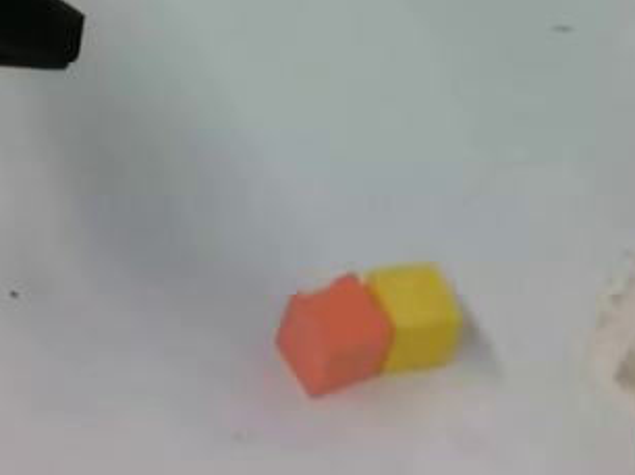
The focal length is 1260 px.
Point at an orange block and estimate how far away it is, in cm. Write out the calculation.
Position in the image: (337, 330)
Edge pixels: (282, 355), (385, 315)
Span in the image = √((385 - 282)² + (355 - 315)²) = 110 px
Physical span ≈ 5.1 cm
Distance from the camera = focal length · physical span / span in the image = 1260 · 5.1 / 110 = 58.4 cm
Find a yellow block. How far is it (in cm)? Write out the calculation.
Position in the image: (416, 297)
Edge pixels: (407, 265), (426, 365)
Span in the image = √((426 - 407)² + (365 - 265)²) = 102 px
Physical span ≈ 4.7 cm
Distance from the camera = focal length · physical span / span in the image = 1260 · 4.7 / 102 = 58.1 cm
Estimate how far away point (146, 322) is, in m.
0.592
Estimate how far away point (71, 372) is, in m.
0.560
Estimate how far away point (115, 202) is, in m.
0.649
